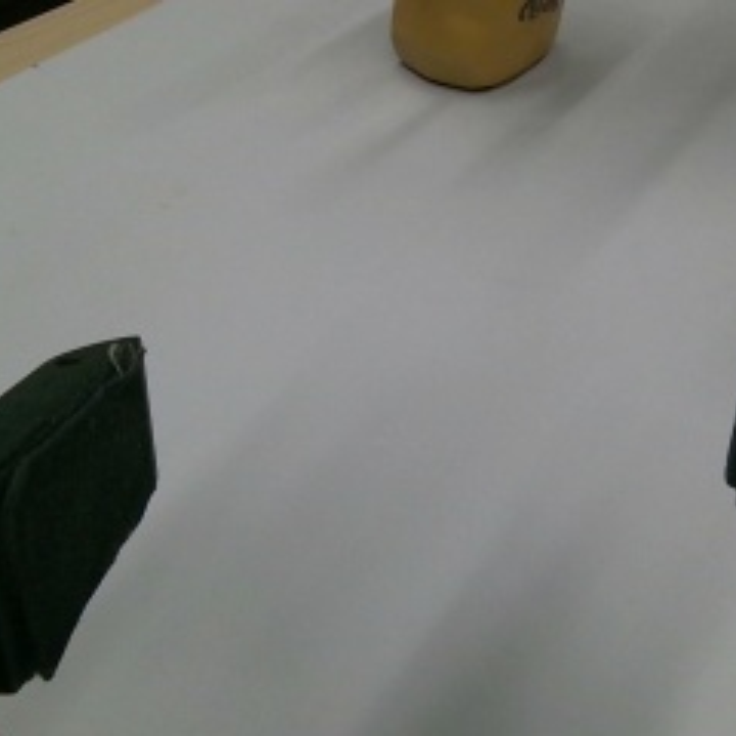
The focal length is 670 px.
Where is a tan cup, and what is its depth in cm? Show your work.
Location: (470, 41)
Opposite edges: (394, 44), (550, 44)
Apparent span = 550 - 394 = 156 px
True span ≈ 7.2 cm
Depth = focal length × true span / apparent span = 670 × 7.2 / 156 = 30.9 cm
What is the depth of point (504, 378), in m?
0.203
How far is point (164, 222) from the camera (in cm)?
25.3
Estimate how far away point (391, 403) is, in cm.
19.8
